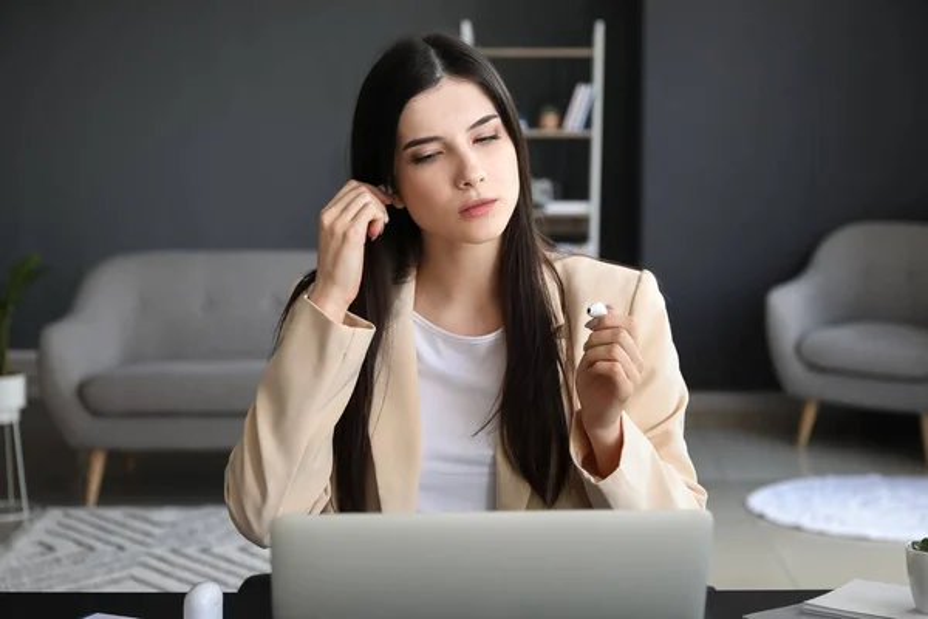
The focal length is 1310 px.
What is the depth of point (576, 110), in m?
6.355
